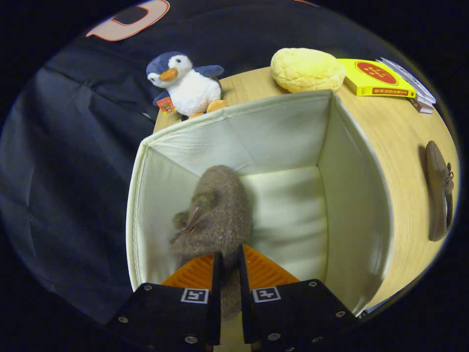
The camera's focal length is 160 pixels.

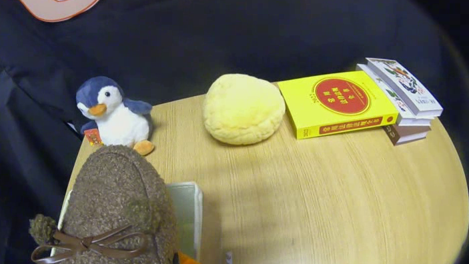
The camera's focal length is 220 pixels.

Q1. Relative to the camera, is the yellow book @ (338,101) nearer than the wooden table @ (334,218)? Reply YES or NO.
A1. NO

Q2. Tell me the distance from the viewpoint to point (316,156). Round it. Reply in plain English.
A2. 42 centimeters.

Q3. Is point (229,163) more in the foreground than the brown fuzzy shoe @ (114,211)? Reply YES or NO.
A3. NO

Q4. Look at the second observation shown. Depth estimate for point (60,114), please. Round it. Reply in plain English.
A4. Approximately 65 centimeters.

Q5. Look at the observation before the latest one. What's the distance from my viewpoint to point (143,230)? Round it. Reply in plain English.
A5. Approximately 12 centimeters.

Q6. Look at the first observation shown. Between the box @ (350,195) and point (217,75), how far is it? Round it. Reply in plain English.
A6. It comes to 34 centimeters.

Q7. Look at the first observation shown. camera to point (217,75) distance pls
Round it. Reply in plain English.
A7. It's 28 centimeters away.

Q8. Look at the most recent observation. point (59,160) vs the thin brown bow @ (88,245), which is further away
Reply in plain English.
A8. My answer is point (59,160).

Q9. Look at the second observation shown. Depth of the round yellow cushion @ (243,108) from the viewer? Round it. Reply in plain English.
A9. The round yellow cushion @ (243,108) sits about 39 centimeters away.

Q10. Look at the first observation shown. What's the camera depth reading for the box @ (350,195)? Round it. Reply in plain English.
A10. Maybe 11 centimeters.

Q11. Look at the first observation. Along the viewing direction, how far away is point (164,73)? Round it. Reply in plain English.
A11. It's 22 centimeters away.

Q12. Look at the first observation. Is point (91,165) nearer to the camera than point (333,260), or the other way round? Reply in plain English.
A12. I'd say point (333,260).

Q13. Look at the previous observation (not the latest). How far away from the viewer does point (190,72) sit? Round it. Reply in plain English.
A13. It's roughly 26 centimeters from the lens.

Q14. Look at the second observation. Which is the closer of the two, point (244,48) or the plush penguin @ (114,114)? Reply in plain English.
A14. The plush penguin @ (114,114).

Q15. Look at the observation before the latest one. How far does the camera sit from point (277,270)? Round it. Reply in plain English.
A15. Depth: 9 centimeters.

